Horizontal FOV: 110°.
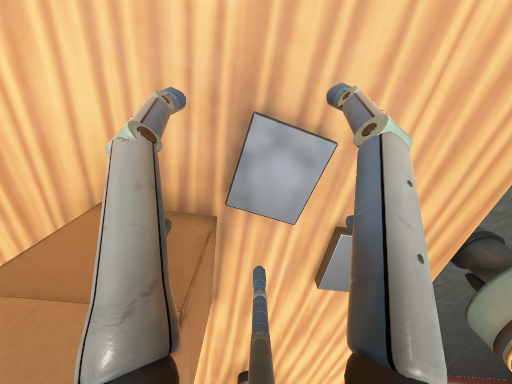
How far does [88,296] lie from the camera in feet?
0.517

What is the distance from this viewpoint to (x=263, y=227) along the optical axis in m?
0.302

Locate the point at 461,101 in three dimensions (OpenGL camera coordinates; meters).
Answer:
(0.248, 0.109, -0.220)

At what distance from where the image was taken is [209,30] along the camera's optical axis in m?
0.191

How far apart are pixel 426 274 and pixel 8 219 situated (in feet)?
1.664

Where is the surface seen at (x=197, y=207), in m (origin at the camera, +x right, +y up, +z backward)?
(-0.092, -0.024, -0.285)

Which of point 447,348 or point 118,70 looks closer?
point 118,70

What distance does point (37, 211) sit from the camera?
28.8cm

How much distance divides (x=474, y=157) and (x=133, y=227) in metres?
0.393

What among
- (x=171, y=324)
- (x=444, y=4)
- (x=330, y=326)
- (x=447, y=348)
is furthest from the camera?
(x=447, y=348)

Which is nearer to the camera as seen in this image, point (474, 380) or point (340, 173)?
point (340, 173)

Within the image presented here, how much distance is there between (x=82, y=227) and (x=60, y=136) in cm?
12.3

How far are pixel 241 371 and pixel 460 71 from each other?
2.553ft

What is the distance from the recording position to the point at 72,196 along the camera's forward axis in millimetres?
276

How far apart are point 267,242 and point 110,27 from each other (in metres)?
0.335

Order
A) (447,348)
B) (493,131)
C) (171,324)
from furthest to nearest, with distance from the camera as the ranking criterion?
1. (447,348)
2. (493,131)
3. (171,324)

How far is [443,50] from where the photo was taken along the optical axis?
0.198 m

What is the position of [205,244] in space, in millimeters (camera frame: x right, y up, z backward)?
(-65, -68, -234)

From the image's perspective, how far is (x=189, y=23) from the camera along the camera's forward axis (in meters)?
0.188

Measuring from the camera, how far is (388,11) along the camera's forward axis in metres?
0.184

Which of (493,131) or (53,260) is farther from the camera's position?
(493,131)

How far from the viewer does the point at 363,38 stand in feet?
0.635

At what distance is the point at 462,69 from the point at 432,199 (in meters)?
0.171
